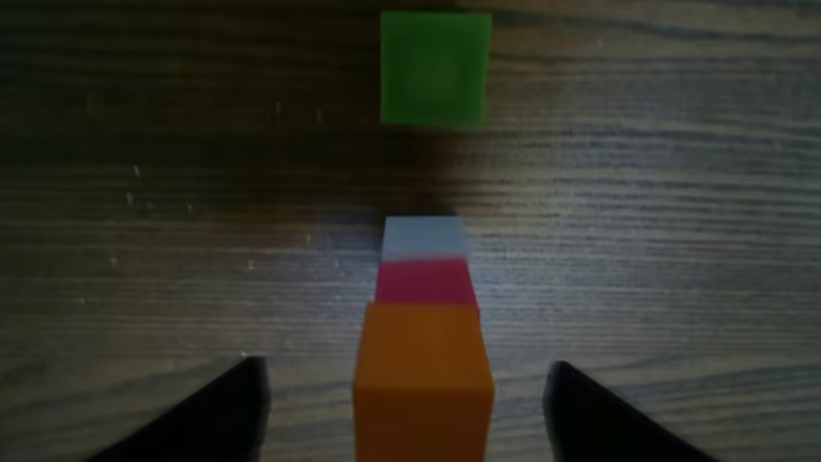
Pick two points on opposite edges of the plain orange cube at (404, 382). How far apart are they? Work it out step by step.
Physical size ≈ 2.5 cm
Endpoints: (354, 382), (493, 382)
Size in pixels = 493 - 354 = 139 px
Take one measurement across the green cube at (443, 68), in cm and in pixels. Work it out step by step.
Physical size ≈ 2.5 cm
Endpoints: (381, 66), (486, 70)
Size in pixels = √((486 - 381)² + (70 - 66)²) = 105 px
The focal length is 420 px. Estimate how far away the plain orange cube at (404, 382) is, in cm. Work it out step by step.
Depth = focal length · physical size / size in pixels = 420 · 2.5 / 139 = 7.6 cm
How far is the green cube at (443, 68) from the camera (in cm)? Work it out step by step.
Depth = focal length · physical size / size in pixels = 420 · 2.5 / 105 = 10.0 cm
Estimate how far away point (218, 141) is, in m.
0.134
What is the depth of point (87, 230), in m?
0.146
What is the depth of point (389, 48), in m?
0.097
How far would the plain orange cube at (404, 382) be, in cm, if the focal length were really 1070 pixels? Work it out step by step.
Depth = focal length · physical size / size in pixels = 1070 · 2.5 / 139 = 19.2 cm
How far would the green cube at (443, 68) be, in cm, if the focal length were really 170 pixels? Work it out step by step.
Depth = focal length · physical size / size in pixels = 170 · 2.5 / 105 = 4.0 cm
